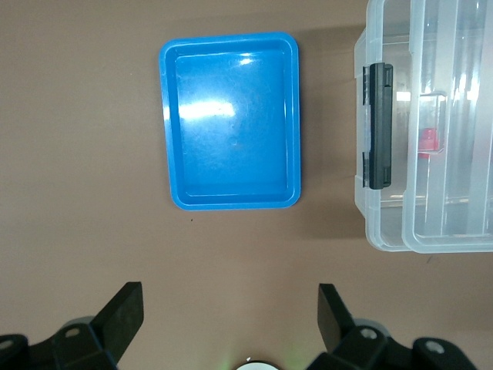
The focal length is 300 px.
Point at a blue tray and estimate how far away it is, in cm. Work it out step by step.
Position in the image: (229, 88)
Edge pixels: (227, 36), (238, 208)
Apparent span = sqrt((238 - 227)^2 + (208 - 36)^2) = 172 px
Real span: about 32.7 cm
Distance = focal length * real span / apparent span = 300 * 32.7 / 172 = 57.0 cm
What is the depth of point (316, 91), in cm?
58.4
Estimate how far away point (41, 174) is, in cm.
64.9
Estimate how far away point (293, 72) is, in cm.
55.4
